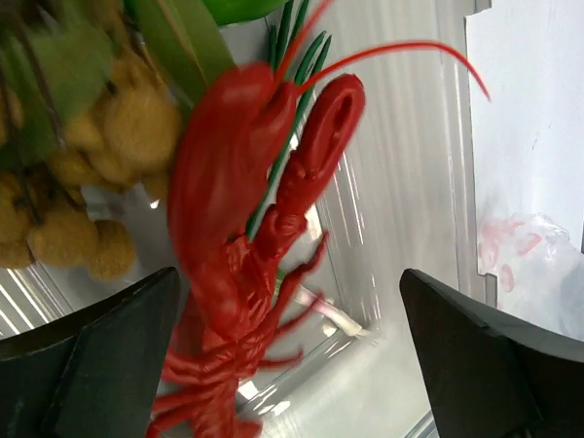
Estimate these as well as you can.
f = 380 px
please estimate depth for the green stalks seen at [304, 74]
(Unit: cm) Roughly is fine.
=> 25 cm
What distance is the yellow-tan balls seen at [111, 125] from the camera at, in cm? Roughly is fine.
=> 12 cm
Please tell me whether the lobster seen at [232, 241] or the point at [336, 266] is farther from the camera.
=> The point at [336, 266]
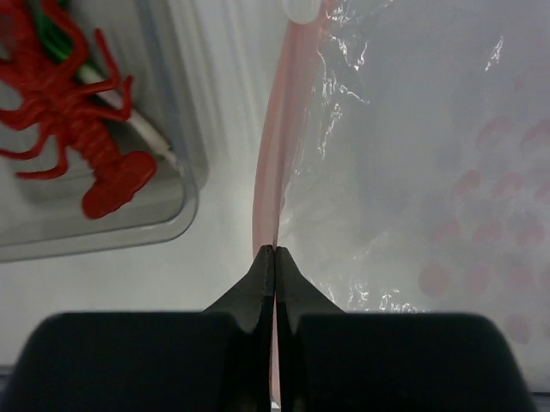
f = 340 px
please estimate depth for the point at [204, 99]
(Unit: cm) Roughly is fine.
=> 32 cm
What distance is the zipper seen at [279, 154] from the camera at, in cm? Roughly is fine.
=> 31 cm
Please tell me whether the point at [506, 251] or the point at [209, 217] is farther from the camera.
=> The point at [209, 217]
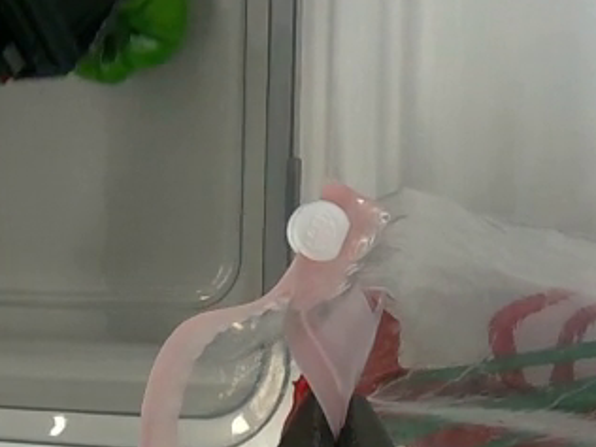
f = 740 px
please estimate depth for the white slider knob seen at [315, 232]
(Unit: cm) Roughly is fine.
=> 18 cm
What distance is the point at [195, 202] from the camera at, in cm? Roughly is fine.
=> 42 cm
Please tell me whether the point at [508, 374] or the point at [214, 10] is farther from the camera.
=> The point at [214, 10]
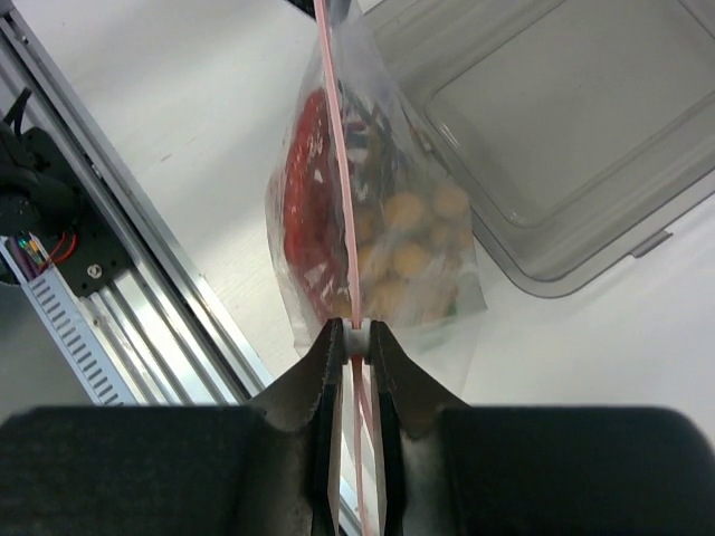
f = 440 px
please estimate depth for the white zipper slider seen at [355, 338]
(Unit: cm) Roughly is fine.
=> 14 cm
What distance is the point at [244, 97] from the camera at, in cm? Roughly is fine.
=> 49 cm
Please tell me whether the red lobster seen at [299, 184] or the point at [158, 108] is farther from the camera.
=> The point at [158, 108]
